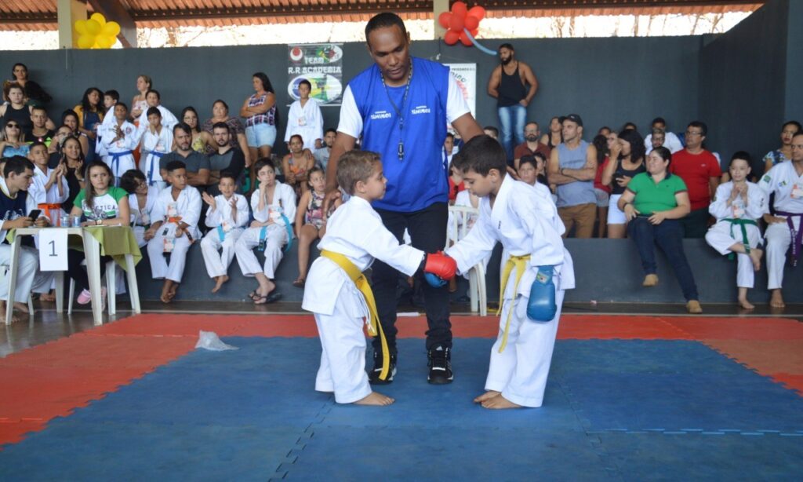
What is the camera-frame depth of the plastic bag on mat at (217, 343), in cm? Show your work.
Edge pixels: (197, 341), (237, 348)
Actual size parallel to the image plane ≈ 23.7 cm
Size in pixels = √((237 − 197)² + (348 − 341)²) = 41 px
Focal length ≈ 700 px
Distance from the camera = focal length × actual size / size in pixels = 700 × 23.7 / 41 = 404.6 cm
